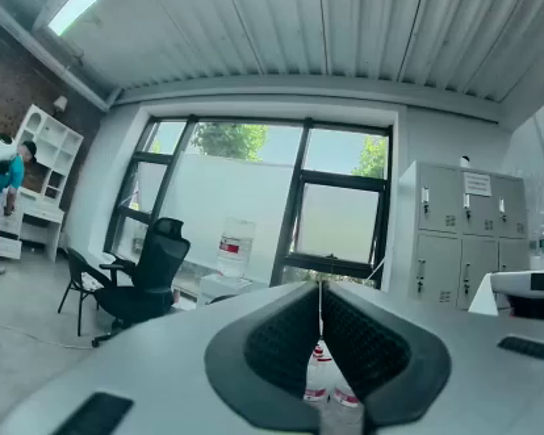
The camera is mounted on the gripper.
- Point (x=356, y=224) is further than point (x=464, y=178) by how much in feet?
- 3.4 feet
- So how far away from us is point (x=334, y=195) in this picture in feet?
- 7.0 feet
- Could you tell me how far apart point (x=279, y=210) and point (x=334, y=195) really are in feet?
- 2.1 feet
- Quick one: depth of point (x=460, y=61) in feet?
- 3.2 feet
